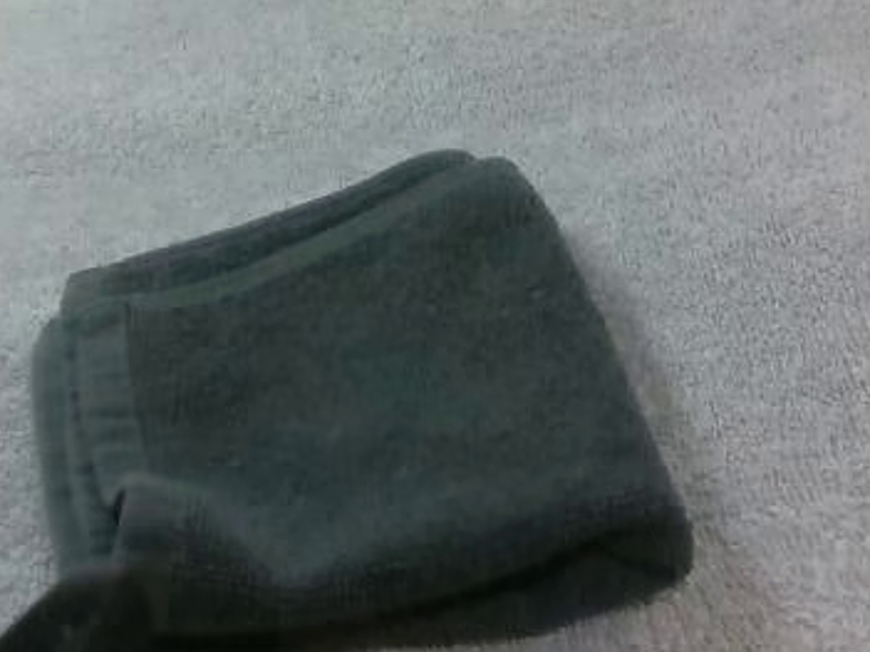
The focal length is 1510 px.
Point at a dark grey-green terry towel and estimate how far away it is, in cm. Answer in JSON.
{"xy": [343, 417], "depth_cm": 36.5}
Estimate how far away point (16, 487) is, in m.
0.41
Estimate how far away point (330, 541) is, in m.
0.34
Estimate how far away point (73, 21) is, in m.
0.56
